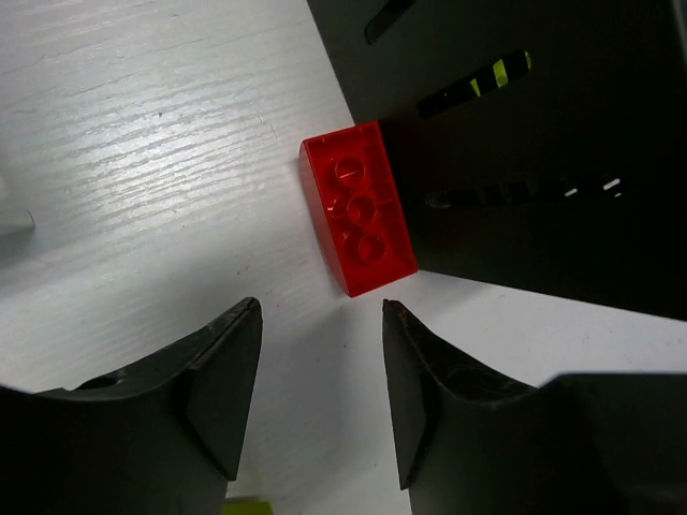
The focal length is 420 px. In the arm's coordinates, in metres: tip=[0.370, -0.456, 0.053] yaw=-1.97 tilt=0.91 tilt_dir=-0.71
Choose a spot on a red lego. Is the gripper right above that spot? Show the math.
Red lego: at (349, 187)
Going straight down, the gripper lands at: (293, 297)
Offset right in the image ≈ 0.015 m
Offset up in the image ≈ 0.046 m
Image right, in the arm's axes = (cos(yaw), sin(yaw)) = (cos(-1.97), sin(-1.97)) = (-0.389, -0.921)
Image up, in the arm's axes = (-sin(yaw), cos(yaw)) = (0.921, -0.389)
Move = offset right × image right + offset up × image up = 0.015 × (-0.389, -0.921) + 0.046 × (0.921, -0.389) = (0.037, -0.032) m
Target = tip + move = (0.370, -0.456) + (0.037, -0.032) = (0.407, -0.488) m
Length of the move = √(0.037² + (-0.032)²) = 0.049 m
Lined up (within 0.02 m)? 0.049 ≥ 0.02, so no
